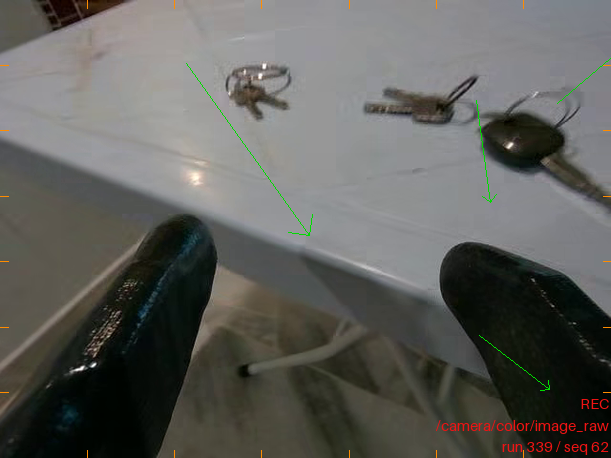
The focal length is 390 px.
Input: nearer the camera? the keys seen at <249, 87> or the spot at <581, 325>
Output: the spot at <581, 325>
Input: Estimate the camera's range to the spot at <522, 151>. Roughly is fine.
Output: 0.18 m
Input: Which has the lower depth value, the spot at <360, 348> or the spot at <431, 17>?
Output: the spot at <431, 17>
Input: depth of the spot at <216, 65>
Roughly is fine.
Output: 0.31 m
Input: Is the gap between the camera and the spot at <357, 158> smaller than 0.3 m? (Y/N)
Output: Y
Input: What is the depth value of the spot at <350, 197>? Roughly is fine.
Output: 0.18 m
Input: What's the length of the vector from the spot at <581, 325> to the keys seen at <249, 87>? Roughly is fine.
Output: 0.26 m
